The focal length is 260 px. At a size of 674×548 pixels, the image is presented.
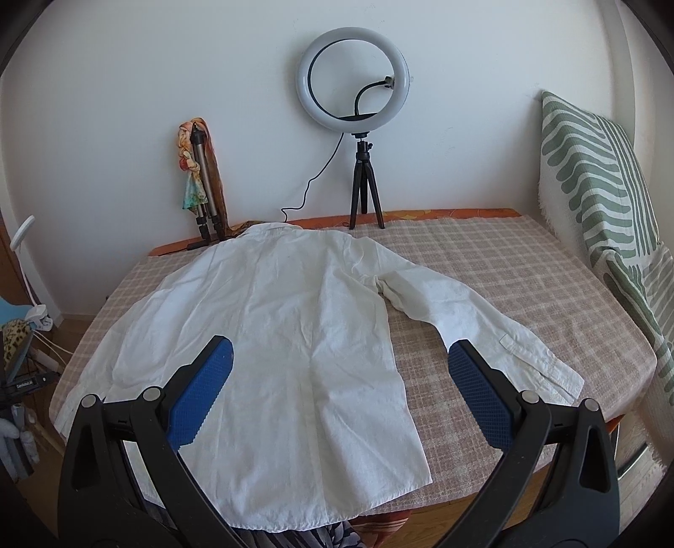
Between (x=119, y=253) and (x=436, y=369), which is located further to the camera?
(x=119, y=253)

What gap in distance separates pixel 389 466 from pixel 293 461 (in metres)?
0.10

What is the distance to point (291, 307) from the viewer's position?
15.73 inches

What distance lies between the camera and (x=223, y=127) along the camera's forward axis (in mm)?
540

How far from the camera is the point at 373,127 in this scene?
500 millimetres

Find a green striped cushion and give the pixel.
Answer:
[598,181]

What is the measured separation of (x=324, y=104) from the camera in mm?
531

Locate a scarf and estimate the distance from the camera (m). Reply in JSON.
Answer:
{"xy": [192, 194], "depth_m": 0.571}

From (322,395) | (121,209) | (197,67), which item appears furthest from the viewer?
(121,209)

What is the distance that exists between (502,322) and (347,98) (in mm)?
565

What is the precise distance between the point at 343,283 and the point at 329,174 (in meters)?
0.34

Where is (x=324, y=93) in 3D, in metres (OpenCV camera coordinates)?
(-0.033, -0.407, 0.515)

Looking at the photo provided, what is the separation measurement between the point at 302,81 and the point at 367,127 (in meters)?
0.19

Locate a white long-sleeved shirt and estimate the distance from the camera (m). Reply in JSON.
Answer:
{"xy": [287, 329], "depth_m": 0.363}

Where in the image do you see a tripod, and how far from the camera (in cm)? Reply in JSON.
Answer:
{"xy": [363, 170], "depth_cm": 56.9}

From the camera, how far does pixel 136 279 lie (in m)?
0.55

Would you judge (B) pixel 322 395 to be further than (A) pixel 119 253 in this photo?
No

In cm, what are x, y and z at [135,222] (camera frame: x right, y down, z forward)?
(-67.7, -14.3, 66.0)

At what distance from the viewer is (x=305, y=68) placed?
0.45 meters

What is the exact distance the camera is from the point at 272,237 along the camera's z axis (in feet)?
1.98

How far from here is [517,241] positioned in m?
0.51

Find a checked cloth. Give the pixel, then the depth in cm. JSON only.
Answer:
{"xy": [527, 270], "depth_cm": 42.1}
